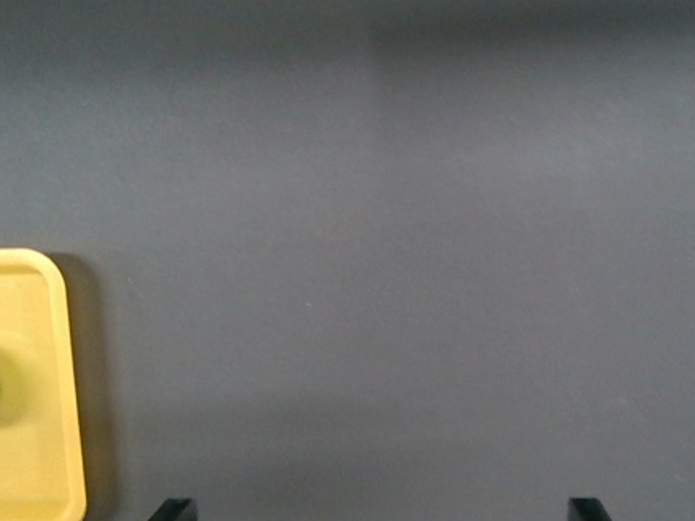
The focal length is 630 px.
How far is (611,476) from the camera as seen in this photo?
0.533 metres

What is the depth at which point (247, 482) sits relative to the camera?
0.589m

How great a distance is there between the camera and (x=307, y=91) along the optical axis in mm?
557

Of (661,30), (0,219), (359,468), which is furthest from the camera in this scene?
(0,219)

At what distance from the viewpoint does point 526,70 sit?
526mm

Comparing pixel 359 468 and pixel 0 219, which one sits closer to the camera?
pixel 359 468

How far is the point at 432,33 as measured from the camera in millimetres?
537

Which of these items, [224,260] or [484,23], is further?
[224,260]

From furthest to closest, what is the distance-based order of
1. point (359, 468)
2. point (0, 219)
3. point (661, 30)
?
1. point (0, 219)
2. point (359, 468)
3. point (661, 30)

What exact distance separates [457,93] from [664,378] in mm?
308

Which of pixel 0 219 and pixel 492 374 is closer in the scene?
pixel 492 374

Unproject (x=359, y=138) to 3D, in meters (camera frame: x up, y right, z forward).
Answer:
(0.105, 0.012, 0.552)

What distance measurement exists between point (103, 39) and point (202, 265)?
21.4cm

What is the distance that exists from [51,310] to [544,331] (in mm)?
435

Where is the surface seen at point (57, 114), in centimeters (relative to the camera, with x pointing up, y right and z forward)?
(12.9, -25.7, 59.6)

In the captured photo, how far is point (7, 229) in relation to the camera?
61.1cm

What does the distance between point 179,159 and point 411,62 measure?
0.221m

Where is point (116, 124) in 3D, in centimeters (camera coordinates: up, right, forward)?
(12.0, -20.3, 58.8)

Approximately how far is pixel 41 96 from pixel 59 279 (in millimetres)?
166

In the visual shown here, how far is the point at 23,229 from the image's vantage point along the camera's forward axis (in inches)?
23.97

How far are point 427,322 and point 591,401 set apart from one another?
16.2cm

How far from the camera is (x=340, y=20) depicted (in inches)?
21.62

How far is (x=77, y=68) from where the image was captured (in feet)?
1.937
